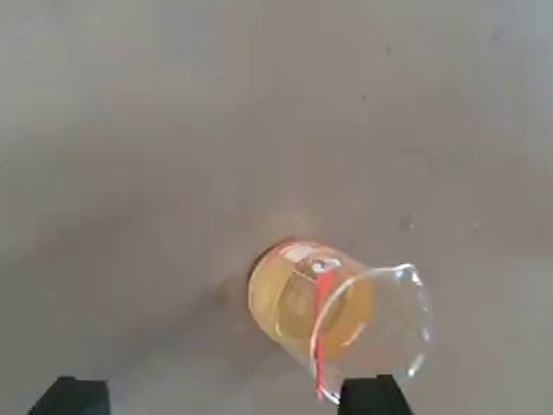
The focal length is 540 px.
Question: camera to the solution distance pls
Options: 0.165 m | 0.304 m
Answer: 0.304 m

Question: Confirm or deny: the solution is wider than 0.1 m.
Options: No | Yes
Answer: No

